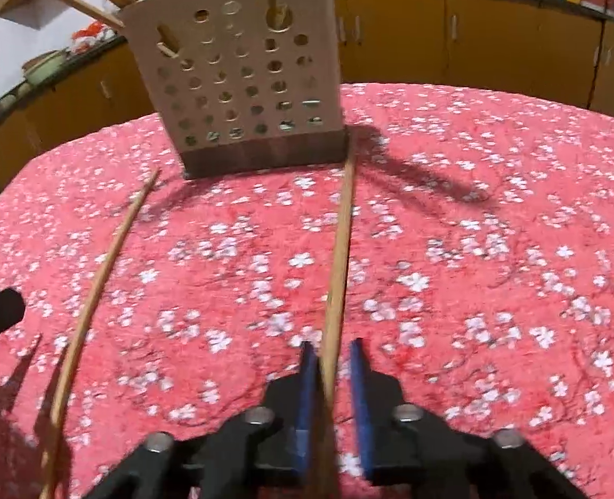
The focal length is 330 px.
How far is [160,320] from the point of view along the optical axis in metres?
0.155

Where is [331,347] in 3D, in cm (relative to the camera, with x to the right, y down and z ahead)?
(1.0, 4.0, 12.9)

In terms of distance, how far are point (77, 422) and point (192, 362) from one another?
76 mm

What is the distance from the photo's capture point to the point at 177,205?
0.727ft

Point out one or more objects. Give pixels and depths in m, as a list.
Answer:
- beige perforated utensil holder (241,82): 0.186 m

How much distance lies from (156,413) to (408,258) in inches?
5.48

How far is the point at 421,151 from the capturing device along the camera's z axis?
0.222 meters

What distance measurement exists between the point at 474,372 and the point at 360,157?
163 mm

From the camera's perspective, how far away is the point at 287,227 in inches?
7.27

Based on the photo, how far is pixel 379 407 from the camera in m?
0.080

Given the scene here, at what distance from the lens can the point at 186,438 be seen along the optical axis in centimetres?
11.2

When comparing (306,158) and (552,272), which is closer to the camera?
(552,272)

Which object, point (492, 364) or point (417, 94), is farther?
point (417, 94)

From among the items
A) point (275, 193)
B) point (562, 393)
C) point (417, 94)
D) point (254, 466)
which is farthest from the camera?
point (417, 94)

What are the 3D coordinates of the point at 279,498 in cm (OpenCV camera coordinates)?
(-1.2, 8.8, 9.3)

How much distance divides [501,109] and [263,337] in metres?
0.307

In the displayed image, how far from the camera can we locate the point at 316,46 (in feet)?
0.544

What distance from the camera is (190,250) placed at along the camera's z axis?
18.6 centimetres
